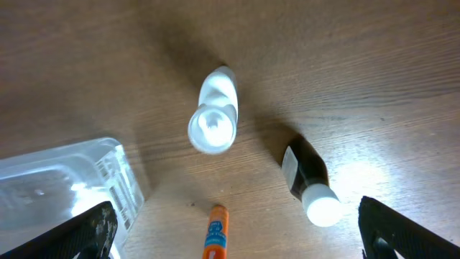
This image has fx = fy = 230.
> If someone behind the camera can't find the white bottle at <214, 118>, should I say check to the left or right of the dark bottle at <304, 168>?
left
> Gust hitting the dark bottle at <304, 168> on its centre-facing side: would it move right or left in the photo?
right
